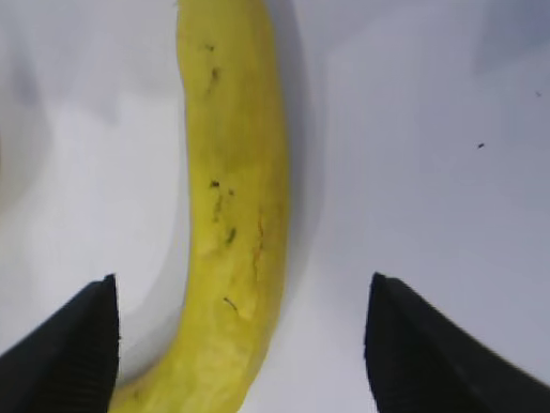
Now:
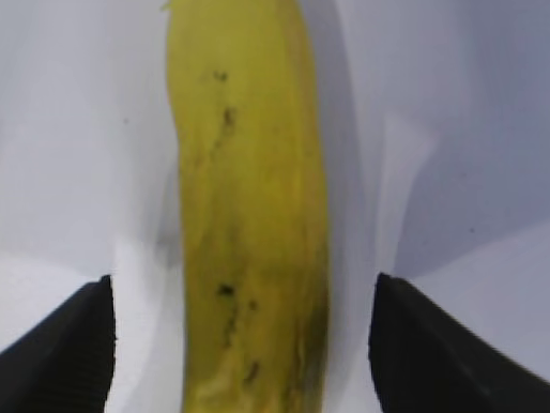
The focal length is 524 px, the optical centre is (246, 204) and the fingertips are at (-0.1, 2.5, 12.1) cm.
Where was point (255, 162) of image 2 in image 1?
[232, 101]
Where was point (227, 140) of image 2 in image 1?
[214, 88]
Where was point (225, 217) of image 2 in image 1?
[213, 137]
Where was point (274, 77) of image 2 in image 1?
[244, 48]
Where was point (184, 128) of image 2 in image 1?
[187, 80]
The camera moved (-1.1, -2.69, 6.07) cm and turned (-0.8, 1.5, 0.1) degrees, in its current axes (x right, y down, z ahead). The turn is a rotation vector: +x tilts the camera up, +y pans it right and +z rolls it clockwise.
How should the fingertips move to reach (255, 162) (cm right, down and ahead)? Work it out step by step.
Match in image 1: (232, 101)
Lens distortion: small
Corrected for the turn = (232, 101) rotated by (0.8, -1.5, -0.1) degrees = (218, 93)
Disparity in y = 93 - 162 = -69 px
Pixels from centre = 93 - 204 = -111 px
Depth = (focal length · move down - pixels from centre · move ahead) / disparity = (524 · (-2.69) - (-111) · 6.07) / (-69) = (-1409.56 - (-673.77)) / (-69) = -735.79 / (-69) = 10.7 cm
Right of the camera = (x - centre x) · depth / focal length = (255 - 246) · 10.7 / 524 = 0.2 cm
Down from the camera = (y - centre y) · depth / focal length = (162 - 204) · 10.7 / 524 = -0.9 cm
From the fingertips = (right, down, depth) - fingertips = (0.2, -0.9, 10.7) - (-0.1, 2.5, 12.1) = (0.3, -3.4, -1.4) cm
Would closing now pinch that exact spot? no
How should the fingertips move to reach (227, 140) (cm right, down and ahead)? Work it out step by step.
Match in image 1: (214, 88)
Lens distortion: small
Corrected for the turn = (214, 88) rotated by (0.8, -1.5, -0.1) degrees = (200, 80)
Disparity in y = 80 - 140 = -60 px
Pixels from centre = 80 - 204 = -124 px
Depth = (focal length · move down - pixels from centre · move ahead) / disparity = (524 · (-2.69) - (-124) · 6.07) / (-60) = (-1409.56 - (-752.68)) / (-60) = -656.88 / (-60) = 10.9 cm
Right of the camera = (x - centre x) · depth / focal length = (227 - 246) · 10.9 / 524 = -0.4 cm
Down from the camera = (y - centre y) · depth / focal length = (140 - 204) · 10.9 / 524 = -1.3 cm
From the fingertips = (right, down, depth) - fingertips = (-0.4, -1.3, 10.9) - (-0.1, 2.5, 12.1) = (-0.3, -3.8, -1.2) cm
Would closing now pinch that exact spot? no
